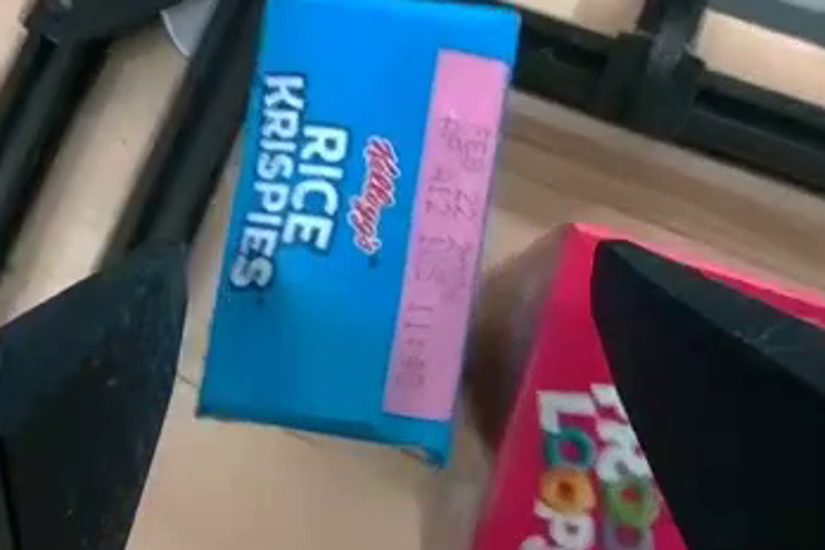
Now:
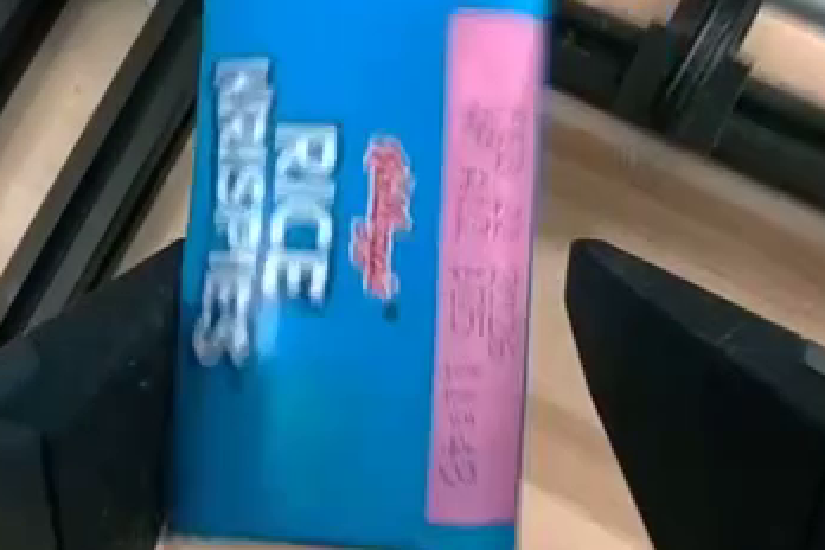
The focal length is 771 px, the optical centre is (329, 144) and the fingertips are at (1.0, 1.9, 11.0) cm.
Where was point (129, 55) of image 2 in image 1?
[171, 102]
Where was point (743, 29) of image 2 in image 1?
[693, 33]
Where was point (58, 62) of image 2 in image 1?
[102, 114]
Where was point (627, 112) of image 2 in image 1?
[600, 111]
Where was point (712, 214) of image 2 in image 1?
[678, 188]
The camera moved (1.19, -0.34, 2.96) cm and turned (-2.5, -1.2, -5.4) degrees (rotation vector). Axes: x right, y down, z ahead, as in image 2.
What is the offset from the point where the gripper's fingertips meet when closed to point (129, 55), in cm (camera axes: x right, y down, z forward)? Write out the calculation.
In image 1: (171, 102)
Lens distortion: small
Corrected for the turn = (171, 102) rotated by (2.5, 1.2, 5.4) degrees = (193, 54)
Parallax in x = 193 - 129 = 64 px
Pixels from centre = 193 - 329 = -136 px
Depth = (focal length × move right - pixels from centre × move ahead) / parallax = (771 × 1.19 - (-136) × 2.96) / 64 = (917.49 - (-402.56)) / 64 = 1320.05 / 64 = 20.6 cm
Right of the camera = (x - centre x) × depth / focal length = (129 - 329) × 20.6 / 771 = -5.3 cm
Down from the camera = (y - centre y) × depth / focal length = (55 - 144) × 20.6 / 771 = -2.4 cm
From the fingertips = (right, down, depth) - fingertips = (-5.3, -2.4, 20.6) - (1.0, 1.9, 11.0) = (-6.3, -4.3, 9.6) cm
Between the fingers? no
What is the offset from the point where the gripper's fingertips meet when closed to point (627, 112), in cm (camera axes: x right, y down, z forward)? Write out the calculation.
In image 1: (600, 111)
Lens distortion: small
Corrected for the turn = (600, 111) rotated by (2.5, 1.2, 5.4) degrees = (622, 104)
Parallax in y = 104 - 112 = -8 px, too small to triangulate
Depth ≈ 18.8 cm
Right of the camera = (x - centre x) × depth / focal length = (627 - 329) × 18.8 / 771 = 7.3 cm
Down from the camera = (y - centre y) × depth / focal length = (112 - 144) × 18.8 / 771 = -0.8 cm
From the fingertips = (right, down, depth) - fingertips = (7.3, -0.8, 18.8) - (1.0, 1.9, 11.0) = (6.3, -2.7, 7.8) cm
Between the fingers? no
